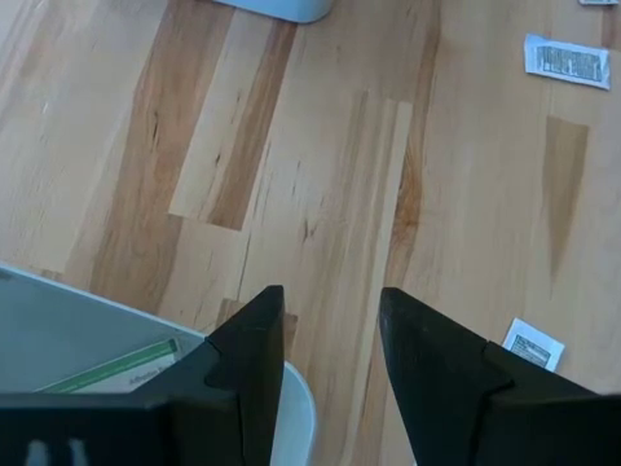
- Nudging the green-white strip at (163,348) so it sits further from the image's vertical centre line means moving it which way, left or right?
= left
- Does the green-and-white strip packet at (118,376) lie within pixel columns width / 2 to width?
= no
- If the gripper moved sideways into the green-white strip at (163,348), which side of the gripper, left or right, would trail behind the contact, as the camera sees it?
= right
